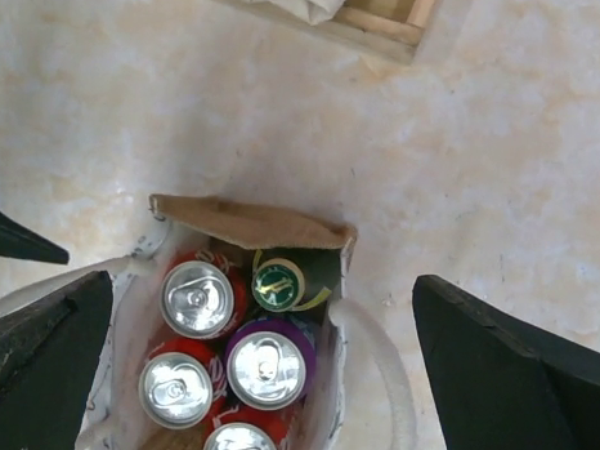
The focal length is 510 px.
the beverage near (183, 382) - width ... 0.063 m.
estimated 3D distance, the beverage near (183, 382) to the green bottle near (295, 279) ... 0.108 m.
